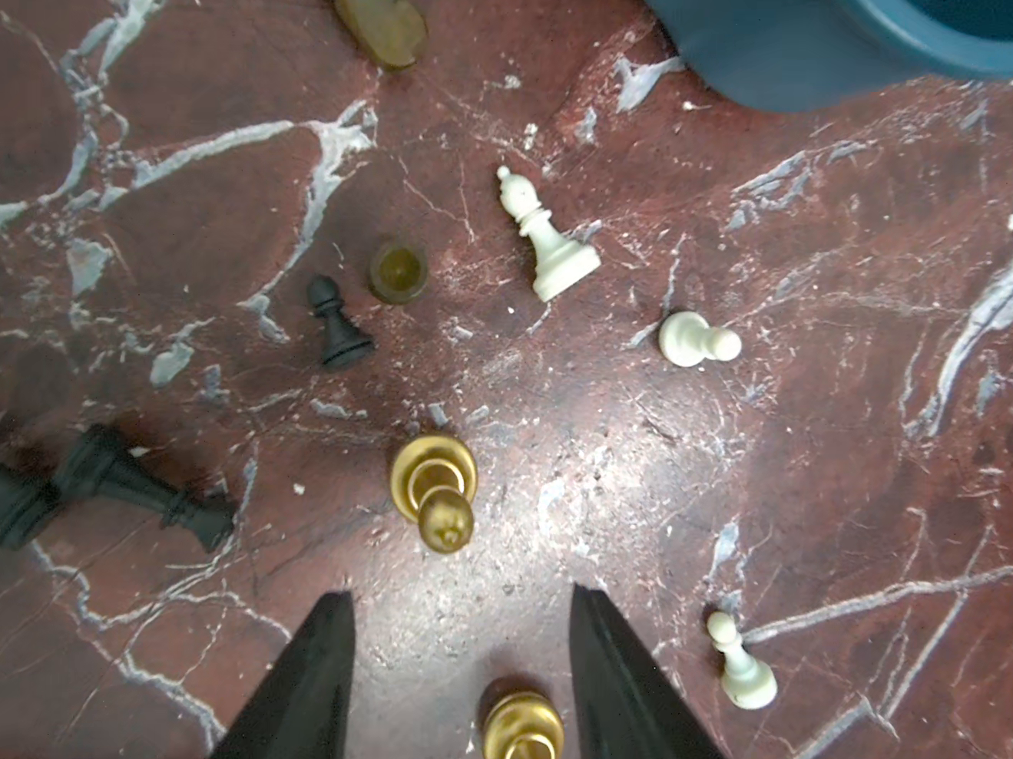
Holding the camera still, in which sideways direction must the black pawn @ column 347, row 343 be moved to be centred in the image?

Right.

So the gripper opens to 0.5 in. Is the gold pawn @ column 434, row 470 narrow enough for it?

No.

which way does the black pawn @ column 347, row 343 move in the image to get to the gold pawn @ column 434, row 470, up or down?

Down.

